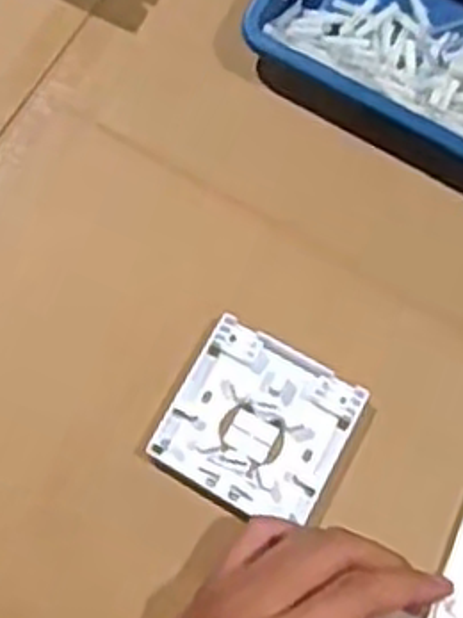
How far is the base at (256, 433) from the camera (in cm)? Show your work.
Edge pixels: (178, 385), (335, 471)
True size: about 9.4 cm
Size in the image = sqrt((335 - 178)^2 + (471 - 385)^2) = 179 px
Focal length: about 1010 px
Depth = focal length * true size / size in the image = 1010 * 9.4 / 179 = 53.0 cm
